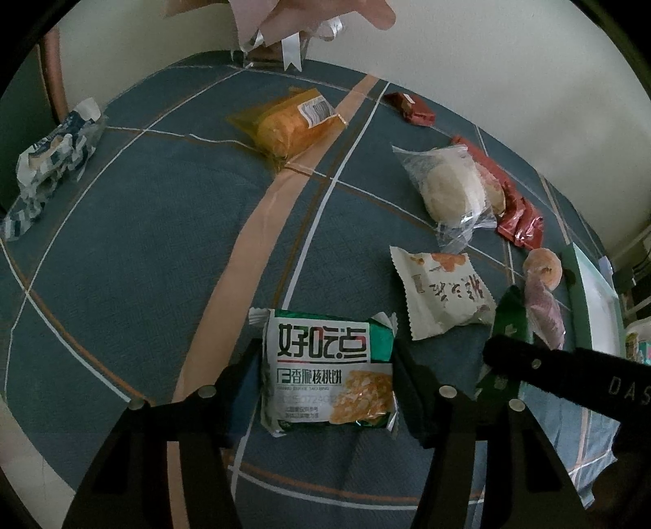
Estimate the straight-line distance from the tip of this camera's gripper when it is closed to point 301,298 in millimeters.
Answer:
32

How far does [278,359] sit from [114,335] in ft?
0.37

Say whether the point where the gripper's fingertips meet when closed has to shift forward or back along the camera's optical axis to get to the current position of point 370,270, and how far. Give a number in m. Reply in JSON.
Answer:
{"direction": "forward", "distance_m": 0.036}

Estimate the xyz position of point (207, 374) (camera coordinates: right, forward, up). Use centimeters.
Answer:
(-6.4, 11.8, -5.2)

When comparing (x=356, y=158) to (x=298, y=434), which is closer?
(x=298, y=434)

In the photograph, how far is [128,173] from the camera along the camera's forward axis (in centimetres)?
16.4

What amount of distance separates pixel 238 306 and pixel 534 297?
0.786ft

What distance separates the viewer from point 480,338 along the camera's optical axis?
0.16 meters

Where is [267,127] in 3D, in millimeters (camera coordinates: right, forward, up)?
(-45, 168, 120)

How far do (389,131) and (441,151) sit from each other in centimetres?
11.0

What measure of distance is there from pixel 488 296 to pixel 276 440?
0.17m

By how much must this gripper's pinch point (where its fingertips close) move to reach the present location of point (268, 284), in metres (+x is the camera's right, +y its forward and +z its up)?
(-0.034, 0.017, 0.031)

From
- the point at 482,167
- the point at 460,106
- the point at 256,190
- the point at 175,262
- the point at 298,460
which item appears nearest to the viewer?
the point at 298,460

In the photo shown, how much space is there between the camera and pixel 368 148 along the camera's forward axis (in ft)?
0.77

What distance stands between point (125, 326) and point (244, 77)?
1.246ft

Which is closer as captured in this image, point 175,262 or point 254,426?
point 254,426

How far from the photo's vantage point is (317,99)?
0.584 feet

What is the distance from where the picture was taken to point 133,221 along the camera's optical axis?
0.15 metres

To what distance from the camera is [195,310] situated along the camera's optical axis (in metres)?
0.13

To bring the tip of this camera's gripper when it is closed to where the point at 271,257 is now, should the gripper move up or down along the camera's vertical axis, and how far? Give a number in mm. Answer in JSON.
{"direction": "up", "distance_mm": 48}

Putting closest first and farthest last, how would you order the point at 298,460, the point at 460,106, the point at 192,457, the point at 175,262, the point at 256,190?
the point at 192,457
the point at 298,460
the point at 175,262
the point at 256,190
the point at 460,106

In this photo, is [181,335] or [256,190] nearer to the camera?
[181,335]

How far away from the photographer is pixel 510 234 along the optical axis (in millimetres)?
219

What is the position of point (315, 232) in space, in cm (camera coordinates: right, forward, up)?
(-0.6, 17.1, 3.2)

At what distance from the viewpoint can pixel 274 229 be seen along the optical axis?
0.544 feet

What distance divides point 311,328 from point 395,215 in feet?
0.43

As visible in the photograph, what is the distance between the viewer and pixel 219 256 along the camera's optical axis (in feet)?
0.49
